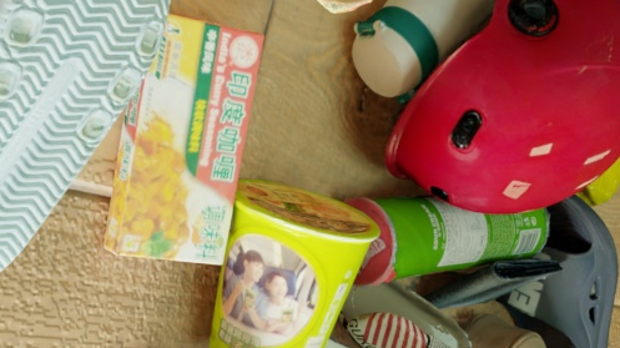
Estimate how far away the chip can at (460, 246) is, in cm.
98.7
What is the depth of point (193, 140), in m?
0.731
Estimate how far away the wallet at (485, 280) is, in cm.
105.8
